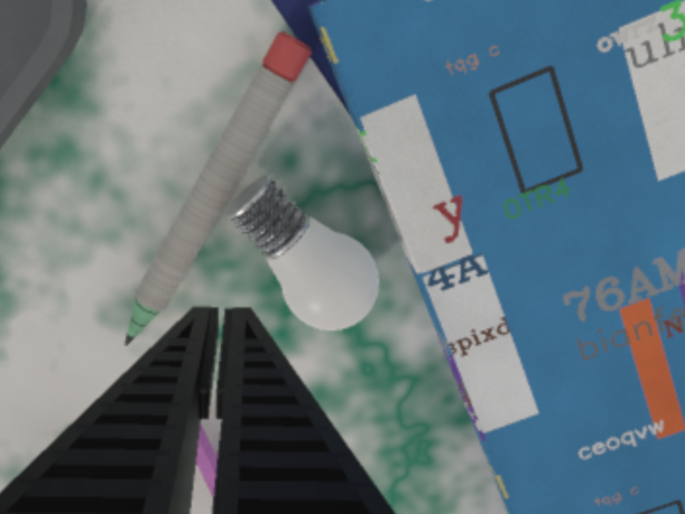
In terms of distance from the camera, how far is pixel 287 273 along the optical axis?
0.17m

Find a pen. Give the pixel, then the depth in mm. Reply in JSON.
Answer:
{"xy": [219, 178], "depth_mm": 168}

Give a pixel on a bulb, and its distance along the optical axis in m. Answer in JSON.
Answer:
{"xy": [308, 257], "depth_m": 0.168}

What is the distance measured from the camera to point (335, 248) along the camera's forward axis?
0.561 ft

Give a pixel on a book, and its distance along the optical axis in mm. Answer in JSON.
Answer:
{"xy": [655, 201], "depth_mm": 185}

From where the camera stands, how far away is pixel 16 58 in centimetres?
15.5

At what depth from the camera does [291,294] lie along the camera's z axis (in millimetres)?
173

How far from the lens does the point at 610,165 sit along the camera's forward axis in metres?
0.18

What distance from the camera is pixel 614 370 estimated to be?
205mm

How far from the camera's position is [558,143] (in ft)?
0.57

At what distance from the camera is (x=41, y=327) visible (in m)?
0.19
